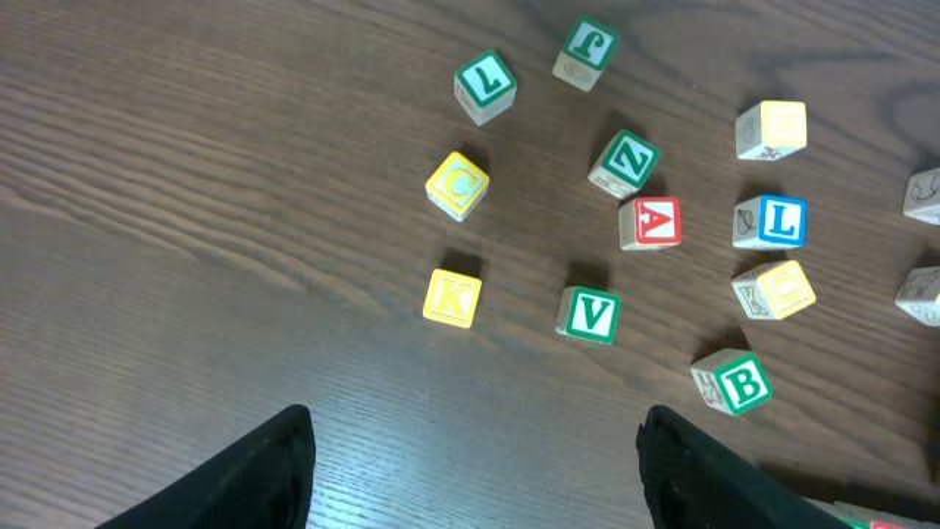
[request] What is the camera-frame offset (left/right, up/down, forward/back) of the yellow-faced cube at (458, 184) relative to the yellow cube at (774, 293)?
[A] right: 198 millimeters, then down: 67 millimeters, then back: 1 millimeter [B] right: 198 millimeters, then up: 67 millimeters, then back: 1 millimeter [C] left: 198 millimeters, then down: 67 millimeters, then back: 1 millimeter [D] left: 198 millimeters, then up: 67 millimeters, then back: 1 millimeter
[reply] D
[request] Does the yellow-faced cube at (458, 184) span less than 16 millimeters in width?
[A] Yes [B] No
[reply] B
